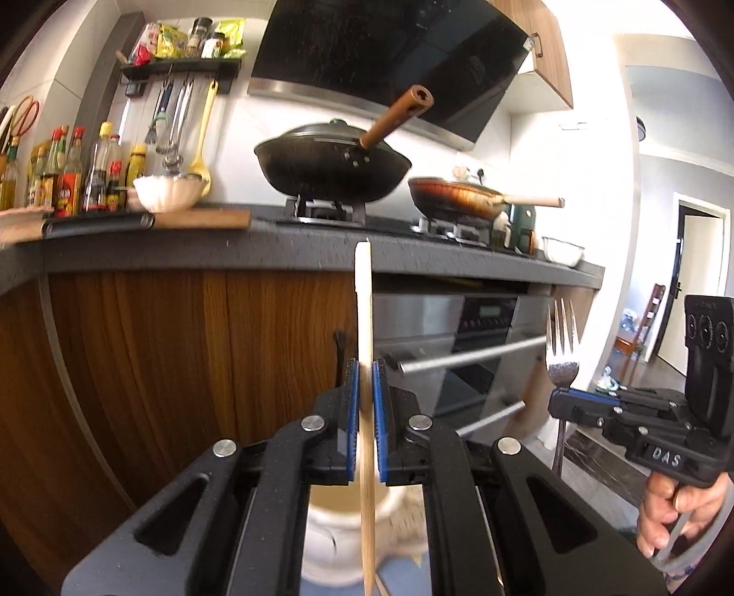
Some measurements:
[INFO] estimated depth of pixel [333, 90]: 704 mm
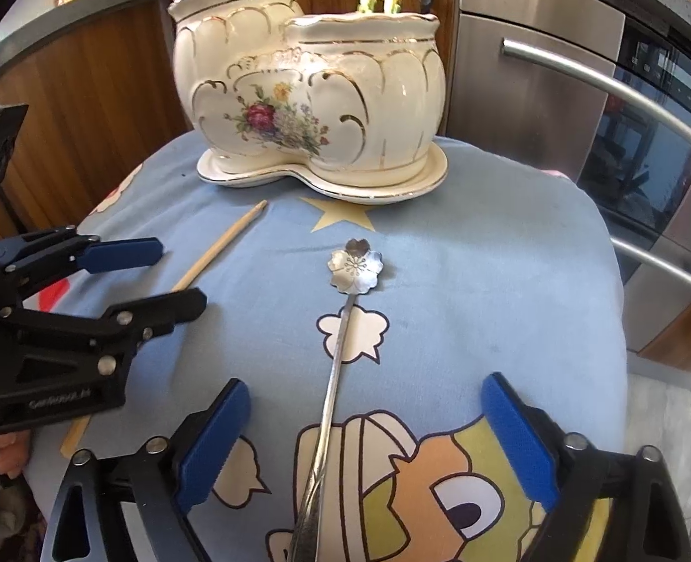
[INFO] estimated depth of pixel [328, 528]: 82 mm
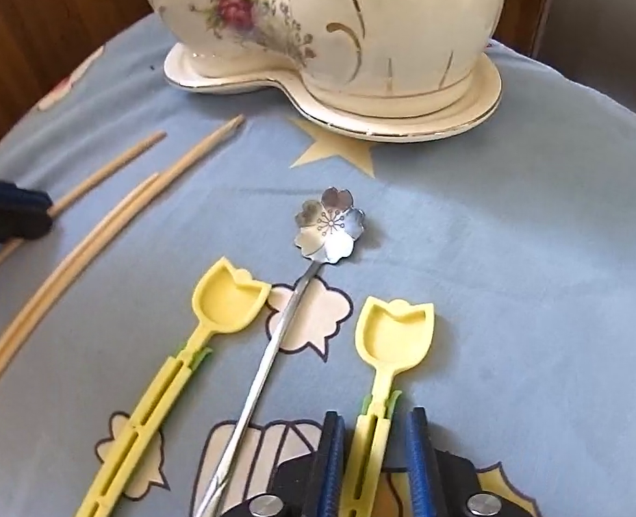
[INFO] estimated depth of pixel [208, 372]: 139 mm
